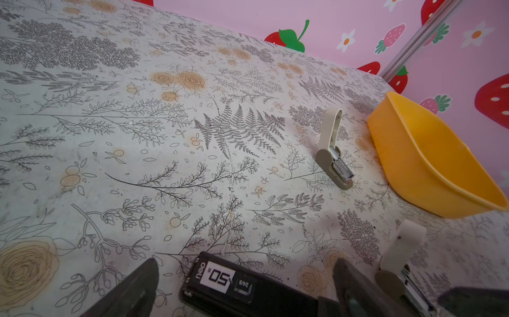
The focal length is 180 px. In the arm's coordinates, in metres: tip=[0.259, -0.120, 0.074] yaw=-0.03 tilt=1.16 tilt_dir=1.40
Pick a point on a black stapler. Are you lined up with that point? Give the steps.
Black stapler: at (220, 280)
Going straight down, the gripper lands at: (227, 281)
Offset right in the picture ~ -0.005 m
Offset up in the picture ~ 0.001 m
Picture right, in the arm's axes = (cos(yaw), sin(yaw)) = (cos(-0.03), sin(-0.03)) = (1.000, -0.030)
Picture up, in the arm's axes = (-sin(yaw), cos(yaw)) = (0.030, 1.000)
Move = offset right * picture right + offset up * picture up = -0.005 * (1.000, -0.030) + 0.001 * (0.030, 1.000) = (-0.005, 0.001) m
Target = tip + move = (0.259, -0.120) + (-0.005, 0.001) = (0.254, -0.119) m
Distance to move = sqrt((-0.005)**2 + 0.001**2) = 0.005 m
Lined up (within 0.02 m)? 0.005 < 0.02, so yes
